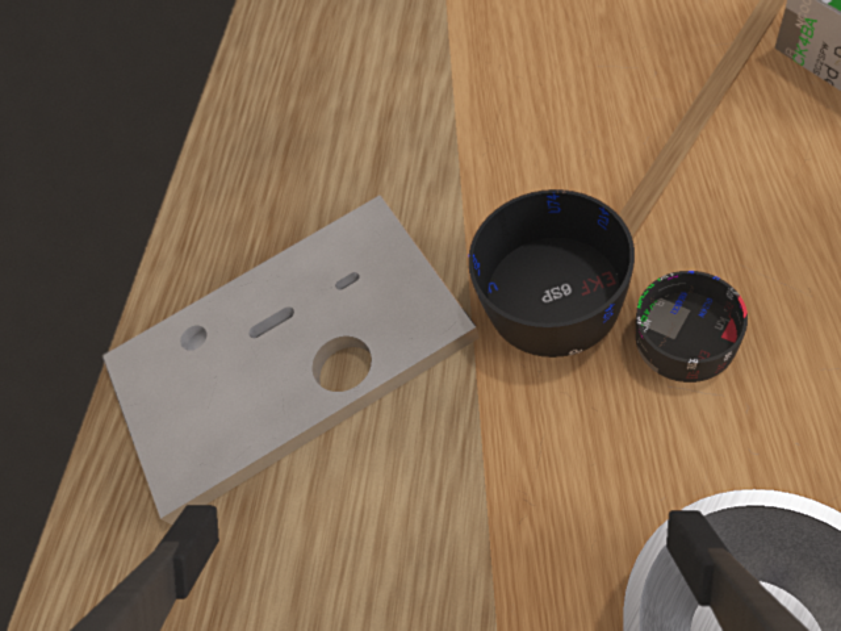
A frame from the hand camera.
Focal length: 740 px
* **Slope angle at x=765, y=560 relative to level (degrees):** 43°
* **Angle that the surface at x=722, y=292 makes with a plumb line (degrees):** 2°
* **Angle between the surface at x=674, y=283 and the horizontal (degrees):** 89°
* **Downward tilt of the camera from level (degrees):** 59°
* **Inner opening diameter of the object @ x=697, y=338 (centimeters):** 4 centimeters
